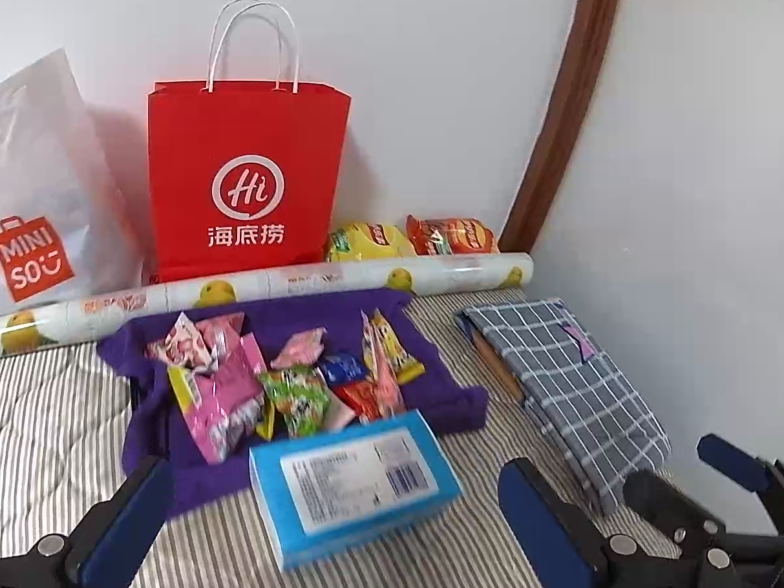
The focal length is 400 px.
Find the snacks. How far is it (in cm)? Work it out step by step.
Pixel: (279, 384)
Edges: (275, 412), (324, 383)
Size in the image = sqrt((324 - 275)^2 + (412 - 383)^2) = 57 px
Actual size: about 5.3 cm
Distance = focal length * actual size / size in the image = 400 * 5.3 / 57 = 37.2 cm
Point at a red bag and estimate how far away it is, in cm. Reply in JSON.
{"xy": [246, 178], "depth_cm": 41.6}
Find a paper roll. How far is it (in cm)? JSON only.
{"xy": [252, 296], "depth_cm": 46.4}
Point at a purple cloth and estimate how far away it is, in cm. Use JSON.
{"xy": [446, 402], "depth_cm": 40.5}
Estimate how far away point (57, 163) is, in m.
0.286
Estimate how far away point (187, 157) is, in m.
0.373
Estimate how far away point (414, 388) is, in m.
0.444
